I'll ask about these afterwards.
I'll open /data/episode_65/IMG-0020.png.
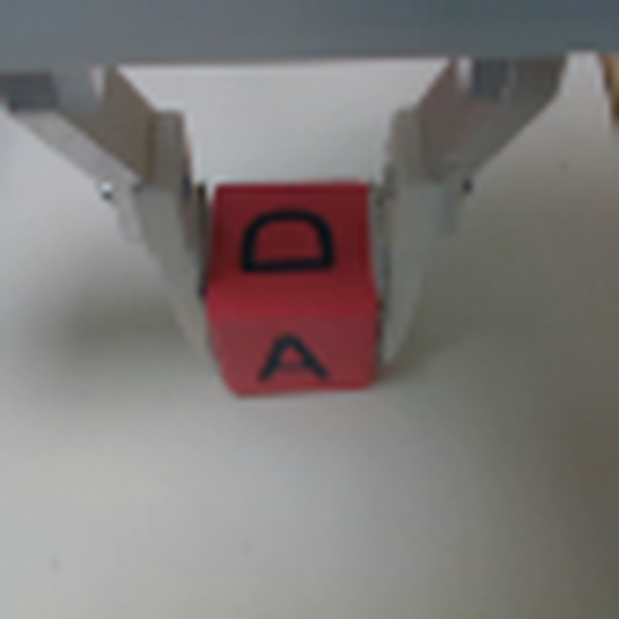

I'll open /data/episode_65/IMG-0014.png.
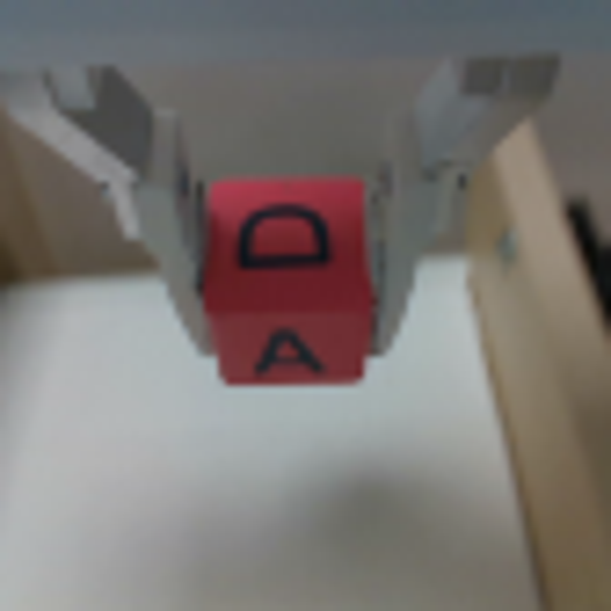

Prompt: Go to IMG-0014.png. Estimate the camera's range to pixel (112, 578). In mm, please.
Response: 235

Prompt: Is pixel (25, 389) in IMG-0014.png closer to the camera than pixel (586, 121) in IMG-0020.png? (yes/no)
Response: No

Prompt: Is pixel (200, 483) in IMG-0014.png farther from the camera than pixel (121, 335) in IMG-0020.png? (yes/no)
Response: Yes

